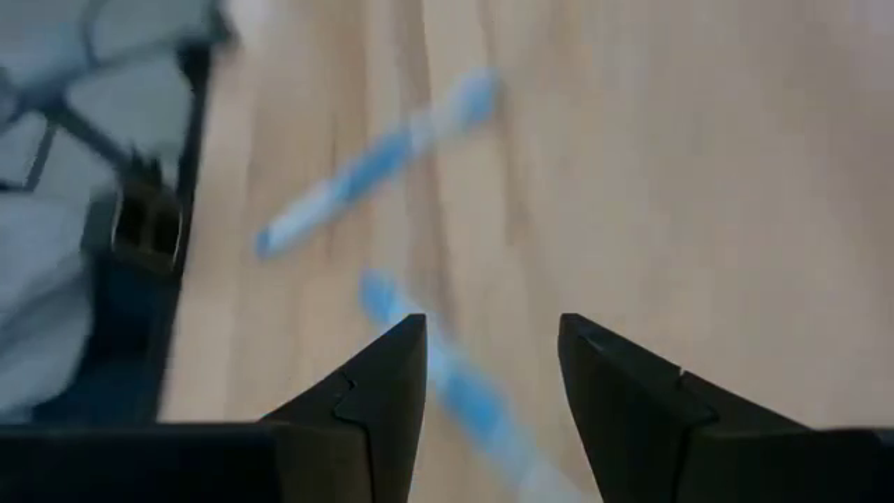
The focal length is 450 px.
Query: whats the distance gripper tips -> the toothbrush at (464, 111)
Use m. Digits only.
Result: 0.215
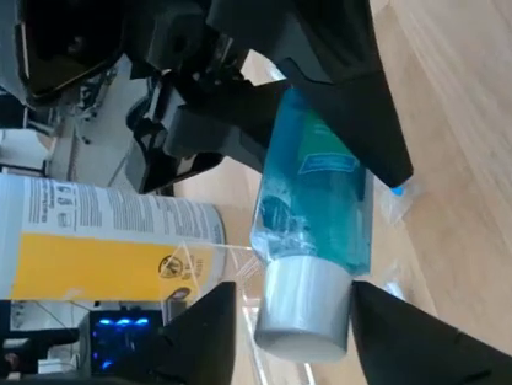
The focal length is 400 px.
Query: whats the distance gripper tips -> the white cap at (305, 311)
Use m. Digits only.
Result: 0.015
